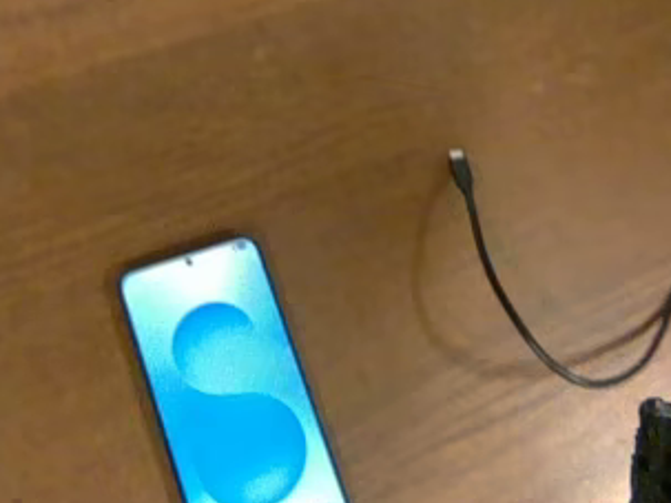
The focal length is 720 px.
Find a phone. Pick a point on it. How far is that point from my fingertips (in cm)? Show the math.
Where the fingertips would meet: pixel (299, 444), depth ≈ 9.5 cm
Phone: pixel (244, 433), depth ≈ 35.4 cm
Ahead = object depth - fingertip depth = 35.4 - 9.5 = 25.9 cm
Right of the fingertips ≈ -3.0 cm
Down from the fingertips ≈ 8.6 cm
Distance = sqrt(ahead^2 + right^2 + down^2) = sqrt(25.9^2 + (-3.0)^2 + 8.6^2) = 27.5 cm
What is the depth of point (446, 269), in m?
0.41
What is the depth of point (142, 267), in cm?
37.2
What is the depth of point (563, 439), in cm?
40.2
